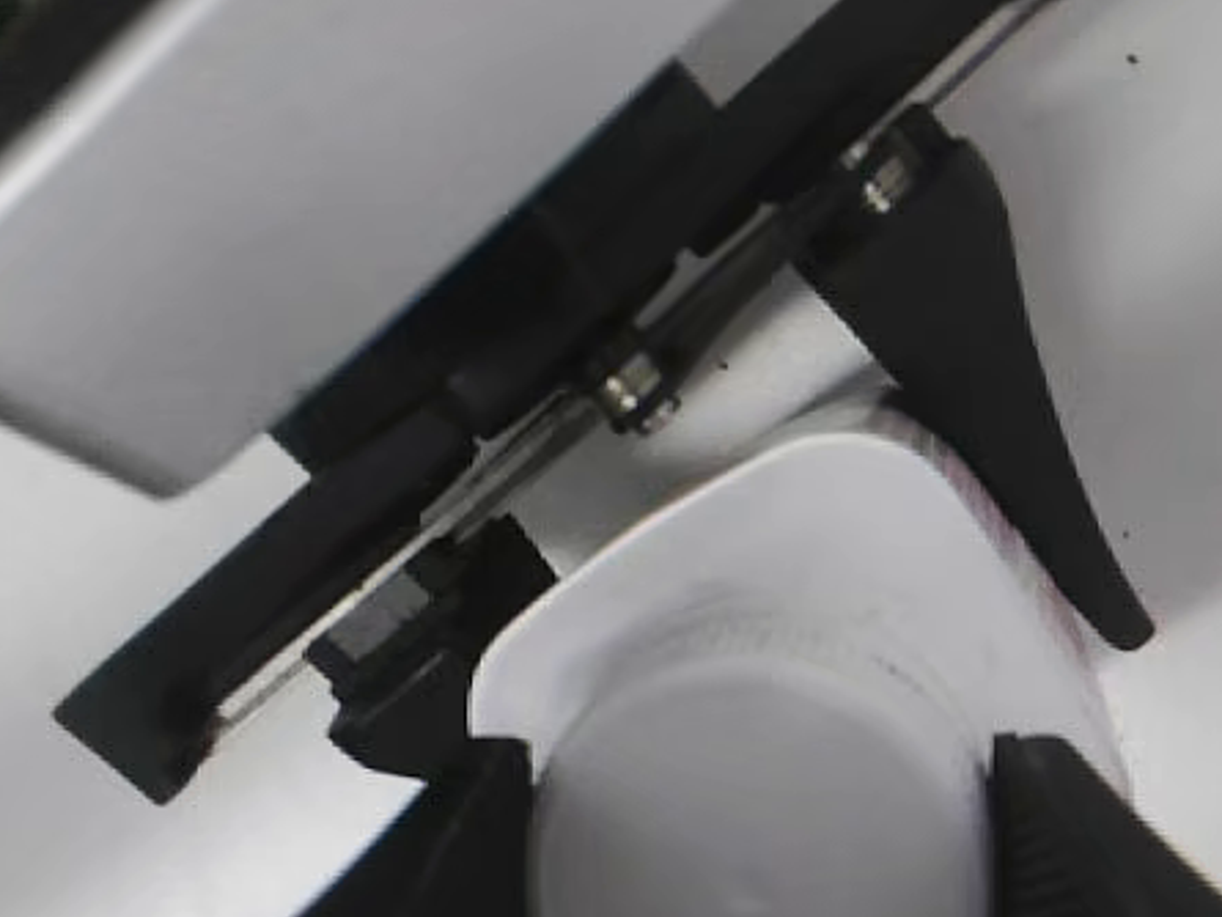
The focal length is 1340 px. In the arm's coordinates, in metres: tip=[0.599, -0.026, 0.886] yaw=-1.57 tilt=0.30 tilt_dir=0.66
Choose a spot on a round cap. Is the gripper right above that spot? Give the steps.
Round cap: at (751, 885)
Spot straight below the gripper: (765, 841)
Gap right in the picture: about 0.002 m
Gap up in the picture: about 0.003 m
Picture right, in the arm's axes = (cos(yaw), sin(yaw)) = (cos(-1.57), sin(-1.57)) = (0.001, -1.000)
Picture up, in the arm's axes = (-sin(yaw), cos(yaw)) = (1.000, 0.001)
Move = gap right * picture right + gap up * picture up = 0.002 * (0.001, -1.000) + 0.003 * (1.000, 0.001) = (0.003, -0.002) m
Target = tip + move = (0.599, -0.026) + (0.003, -0.002) = (0.602, -0.028) m
Length of the move = sqrt(0.003^2 + (-0.002)^2) = 0.004 m
Lined up (within 0.02 m)? 0.004 < 0.02, so yes
